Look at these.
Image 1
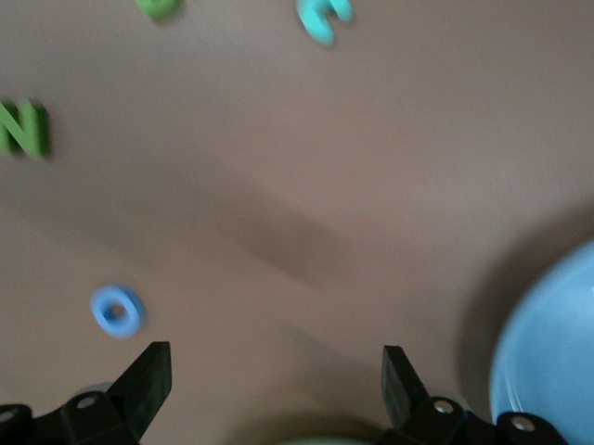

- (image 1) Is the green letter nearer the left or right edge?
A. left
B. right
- A
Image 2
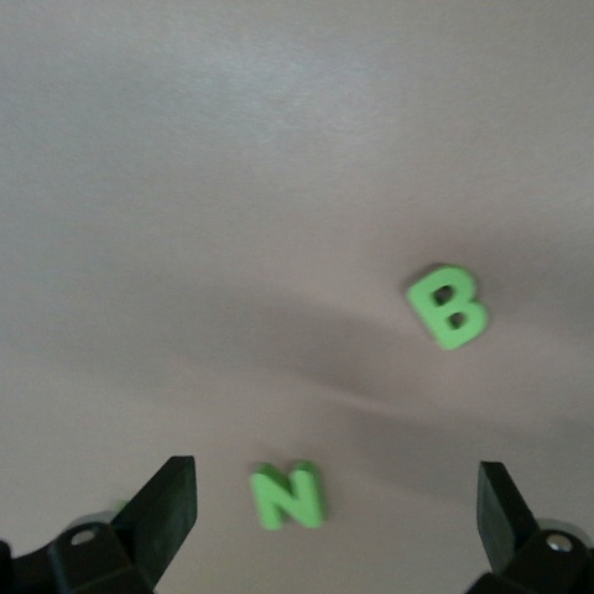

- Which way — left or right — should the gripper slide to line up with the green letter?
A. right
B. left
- A
